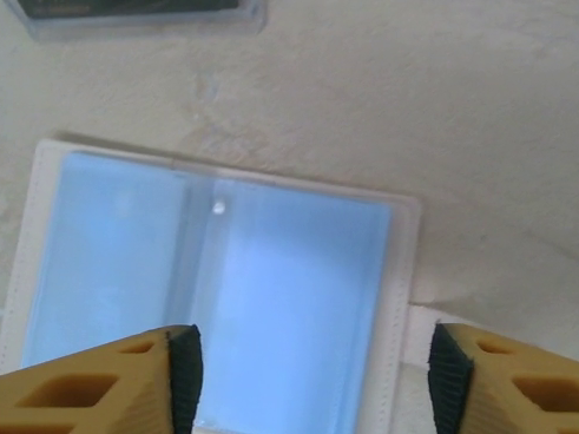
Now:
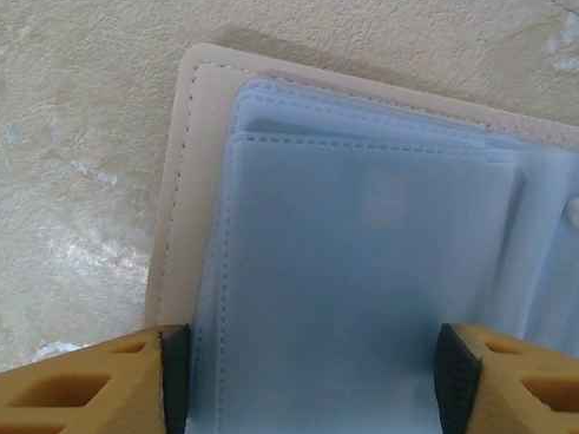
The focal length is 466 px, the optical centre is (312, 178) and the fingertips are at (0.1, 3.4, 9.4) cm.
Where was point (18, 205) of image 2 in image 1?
out of view
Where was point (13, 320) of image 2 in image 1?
out of view
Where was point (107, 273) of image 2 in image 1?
[4, 268]
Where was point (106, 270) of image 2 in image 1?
[3, 266]
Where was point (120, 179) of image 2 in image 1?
[12, 220]
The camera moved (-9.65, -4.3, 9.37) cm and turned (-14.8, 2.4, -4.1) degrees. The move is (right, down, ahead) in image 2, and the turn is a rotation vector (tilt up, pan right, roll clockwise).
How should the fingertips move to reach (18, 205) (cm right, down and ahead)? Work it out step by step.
Same point in image 1: out of view, so can't triangulate
Depth ~ 9.9 cm
Right of the camera = (x - centre x) * depth / focal length = (18 - 312) * 9.9 / 466 = -6.2 cm
Down from the camera = (y - centre y) * depth / focal length = (205 - 178) * 9.9 / 466 = 0.6 cm
From the fingertips = (right, down, depth) - fingertips = (-6.2, 0.6, 9.9) - (0.1, 3.4, 9.4) = (-6.3, -2.8, 0.5) cm
Is that point where the fingertips would close? no
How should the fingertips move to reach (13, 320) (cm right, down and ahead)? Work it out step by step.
Same point in image 1: out of view, so can't triangulate
Depth ~ 10.4 cm
Right of the camera = (x - centre x) * depth / focal length = (13 - 312) * 10.4 / 466 = -6.7 cm
Down from the camera = (y - centre y) * depth / focal length = (320 - 178) * 10.4 / 466 = 3.2 cm
From the fingertips = (right, down, depth) - fingertips = (-6.7, 3.2, 10.4) - (0.1, 3.4, 9.4) = (-6.8, -0.2, 1.0) cm
Is that point where the fingertips would close? no
